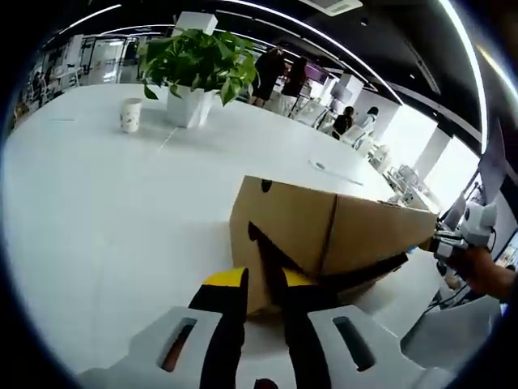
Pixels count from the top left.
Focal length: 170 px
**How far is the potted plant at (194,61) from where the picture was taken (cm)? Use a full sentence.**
The camera is separated from the potted plant at (194,61) by 27.7 centimeters.

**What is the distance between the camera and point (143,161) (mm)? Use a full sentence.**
Looking through the camera, point (143,161) is about 280 millimeters away.

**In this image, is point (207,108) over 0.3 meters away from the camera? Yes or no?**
yes

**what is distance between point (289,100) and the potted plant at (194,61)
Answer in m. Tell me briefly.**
Straight-line distance, point (289,100) to the potted plant at (194,61): 2.683 meters.

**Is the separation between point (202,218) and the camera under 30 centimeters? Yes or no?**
yes

